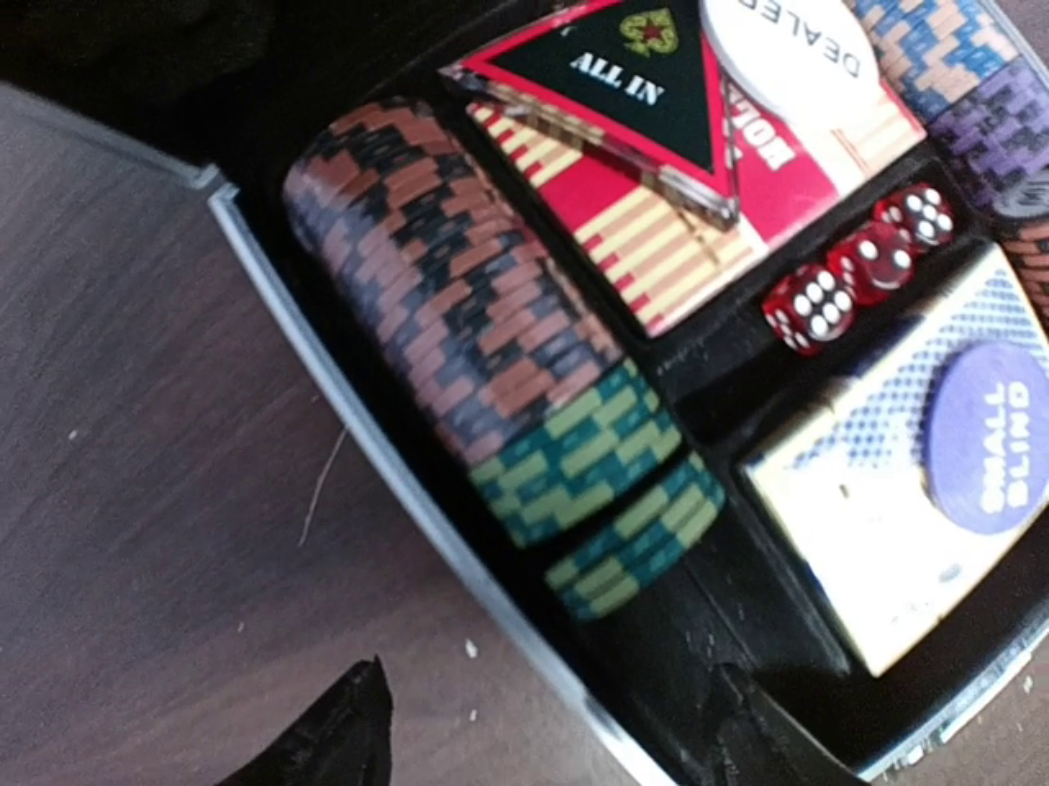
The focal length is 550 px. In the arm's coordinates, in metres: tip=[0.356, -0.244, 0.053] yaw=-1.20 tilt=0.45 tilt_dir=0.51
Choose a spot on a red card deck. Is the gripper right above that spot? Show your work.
Red card deck: pixel (669, 275)
Spot straight below the gripper: (547, 675)
Gap right in the picture ≈ 0.025 m
Gap up in the picture ≈ 0.080 m
Picture right, in the arm's axes = (cos(yaw), sin(yaw)) = (cos(-1.20), sin(-1.20)) = (0.362, -0.932)
Picture up, in the arm's axes = (-sin(yaw), cos(yaw)) = (0.932, 0.362)
Move = gap right · picture right + gap up · picture up = 0.025 · (0.362, -0.932) + 0.080 · (0.932, 0.362) = (0.084, 0.006) m
Target = tip + move = (0.356, -0.244) + (0.084, 0.006) = (0.440, -0.238) m
Length of the move = √(0.084² + 0.006²) = 0.084 m
Lined up (within 0.02 m)? 0.084 ≥ 0.02, so no
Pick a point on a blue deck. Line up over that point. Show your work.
Blue deck: pixel (885, 523)
Spot straight below the gripper: (547, 675)
Gap right in the picture ≈ 0.074 m
Gap up in the picture ≈ 0.028 m
Picture right, in the arm's axes = (cos(yaw), sin(yaw)) = (cos(-1.20), sin(-1.20)) = (0.362, -0.932)
Picture up, in the arm's axes = (-sin(yaw), cos(yaw)) = (0.932, 0.362)
Move = gap right · picture right + gap up · picture up = 0.074 · (0.362, -0.932) + 0.028 · (0.932, 0.362) = (0.053, -0.059) m
Target = tip + move = (0.356, -0.244) + (0.053, -0.059) = (0.409, -0.303) m
Length of the move = √(0.053² + (-0.059)²) = 0.079 m
Already lined up (within 0.02 m)? 0.079 ≥ 0.02, so no
